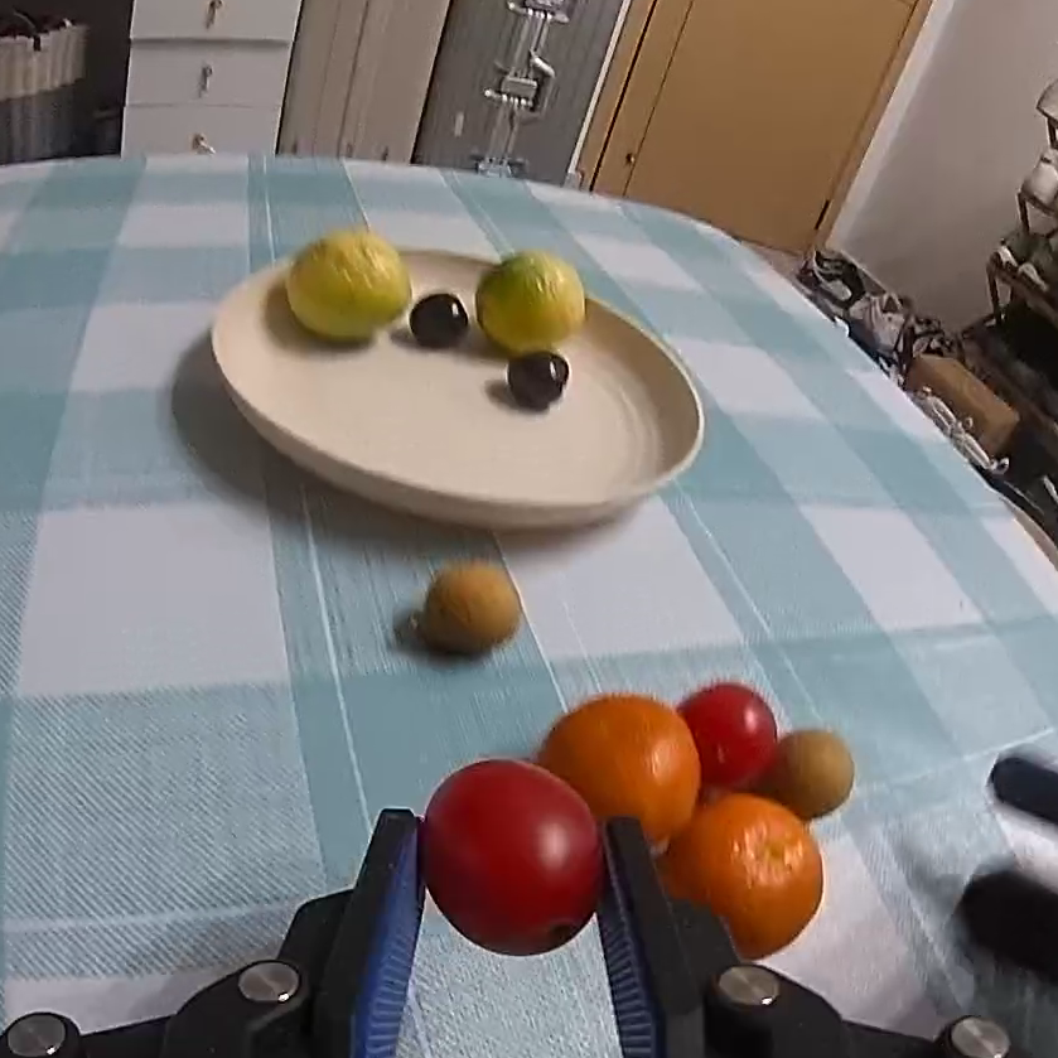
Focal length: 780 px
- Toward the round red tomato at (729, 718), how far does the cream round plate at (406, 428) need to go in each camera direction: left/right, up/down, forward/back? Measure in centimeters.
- 9.5 cm right; 9.8 cm down; 8.5 cm back
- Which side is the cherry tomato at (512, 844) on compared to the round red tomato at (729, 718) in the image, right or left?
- Left
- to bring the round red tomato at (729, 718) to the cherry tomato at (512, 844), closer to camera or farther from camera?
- Closer
